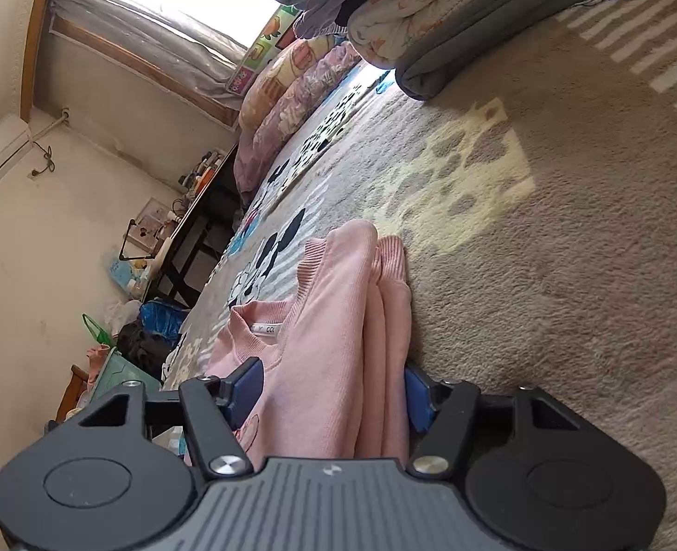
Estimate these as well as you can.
What distance is the surface at (456, 223) from the camera at?
About 0.17m
What distance is the surface at (118, 29) from the camera at?
About 1.21m
What distance is the surface at (407, 34) from the camera at?
About 0.26m
What distance is the surface at (437, 309) from the camera at?
About 0.15m
